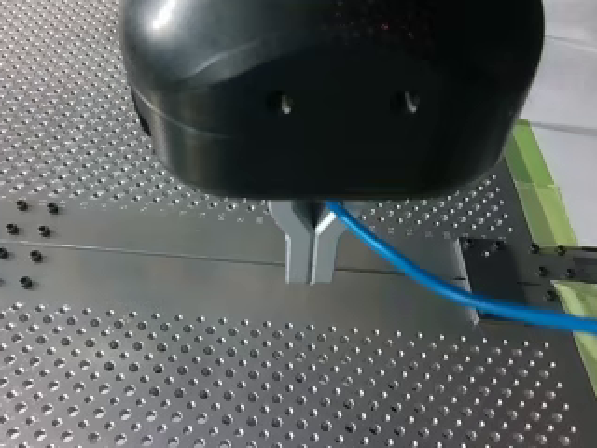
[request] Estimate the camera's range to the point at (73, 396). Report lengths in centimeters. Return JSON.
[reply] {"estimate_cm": 43.8}
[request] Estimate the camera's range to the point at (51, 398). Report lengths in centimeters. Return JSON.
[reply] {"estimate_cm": 43.4}
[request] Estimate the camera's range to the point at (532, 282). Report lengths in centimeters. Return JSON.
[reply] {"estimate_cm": 58.3}
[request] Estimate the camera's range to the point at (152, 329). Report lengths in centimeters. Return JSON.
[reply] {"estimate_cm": 48.6}
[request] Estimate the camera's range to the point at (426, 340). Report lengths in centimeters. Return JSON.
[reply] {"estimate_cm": 52.0}
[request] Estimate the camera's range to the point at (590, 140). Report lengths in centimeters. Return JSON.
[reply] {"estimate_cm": 75.8}
